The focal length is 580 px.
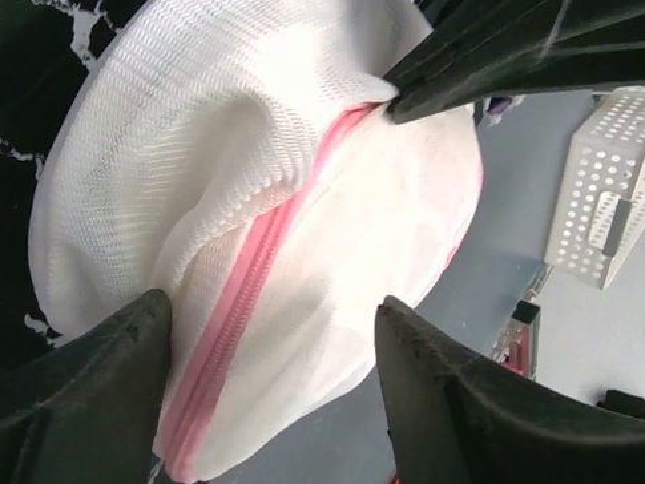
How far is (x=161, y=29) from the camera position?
0.374 feet

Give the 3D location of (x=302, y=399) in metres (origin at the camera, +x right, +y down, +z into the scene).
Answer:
(-0.006, 0.045, 0.166)

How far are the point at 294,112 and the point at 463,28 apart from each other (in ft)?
0.17

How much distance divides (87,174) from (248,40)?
0.150 ft

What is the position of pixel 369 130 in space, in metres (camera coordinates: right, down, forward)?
(0.012, -0.030, 0.155)

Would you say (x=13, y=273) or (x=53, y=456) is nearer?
(x=53, y=456)

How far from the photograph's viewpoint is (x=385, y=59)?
0.16m

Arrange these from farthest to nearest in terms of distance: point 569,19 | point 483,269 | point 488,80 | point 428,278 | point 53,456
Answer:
point 483,269 > point 428,278 > point 488,80 > point 569,19 > point 53,456

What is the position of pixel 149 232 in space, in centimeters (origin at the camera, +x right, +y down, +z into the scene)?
(-4.0, -0.2, 13.1)

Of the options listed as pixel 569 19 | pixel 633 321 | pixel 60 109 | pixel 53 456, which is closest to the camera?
pixel 53 456

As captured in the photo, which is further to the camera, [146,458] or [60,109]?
[60,109]

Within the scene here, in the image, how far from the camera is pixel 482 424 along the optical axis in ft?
0.23

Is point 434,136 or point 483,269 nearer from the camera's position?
point 434,136

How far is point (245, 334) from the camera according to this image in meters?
0.14

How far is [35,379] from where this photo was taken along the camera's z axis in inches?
3.29

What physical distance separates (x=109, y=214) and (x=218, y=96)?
0.04m

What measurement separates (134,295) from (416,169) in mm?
94

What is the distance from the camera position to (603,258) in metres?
0.74

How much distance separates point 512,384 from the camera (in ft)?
0.28

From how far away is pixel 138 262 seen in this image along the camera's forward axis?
13.5 centimetres

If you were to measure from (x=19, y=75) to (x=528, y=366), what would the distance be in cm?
81.9

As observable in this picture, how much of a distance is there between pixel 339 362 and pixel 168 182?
0.261 ft

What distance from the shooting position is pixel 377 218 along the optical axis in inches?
6.79
